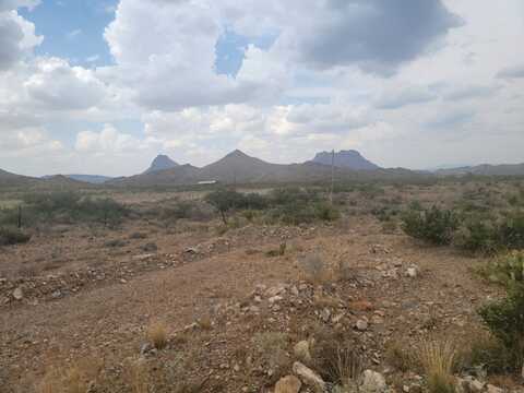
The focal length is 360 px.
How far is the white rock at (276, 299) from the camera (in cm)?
561.7
